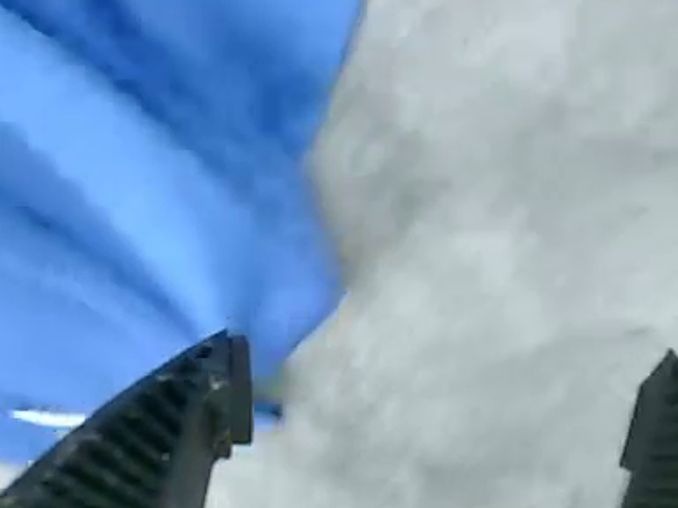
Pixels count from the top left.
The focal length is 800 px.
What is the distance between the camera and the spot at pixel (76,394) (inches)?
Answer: Roughly 8.6 inches.
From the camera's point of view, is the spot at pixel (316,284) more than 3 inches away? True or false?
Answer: true
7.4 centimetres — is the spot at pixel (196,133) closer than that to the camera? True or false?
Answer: false
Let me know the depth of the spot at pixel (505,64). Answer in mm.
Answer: It's 168 millimetres away.
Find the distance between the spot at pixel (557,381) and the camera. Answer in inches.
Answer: 8.3 inches.
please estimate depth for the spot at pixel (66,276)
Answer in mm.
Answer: 197 millimetres or so.
